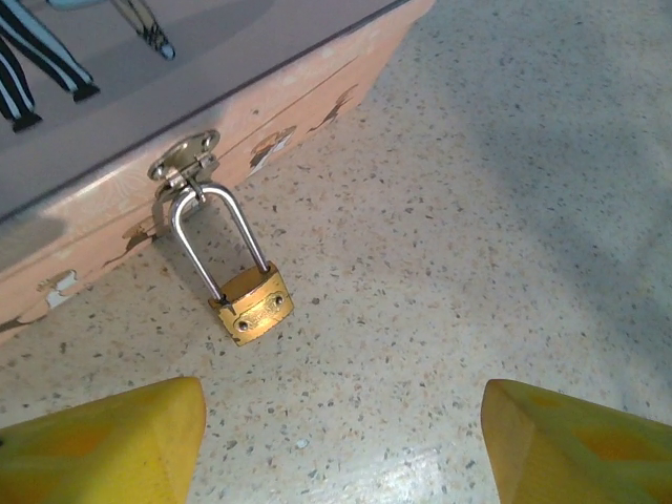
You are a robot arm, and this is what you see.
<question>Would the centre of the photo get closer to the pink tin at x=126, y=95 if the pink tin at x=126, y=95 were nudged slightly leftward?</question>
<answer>no</answer>
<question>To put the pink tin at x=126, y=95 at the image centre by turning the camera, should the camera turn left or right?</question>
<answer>left</answer>
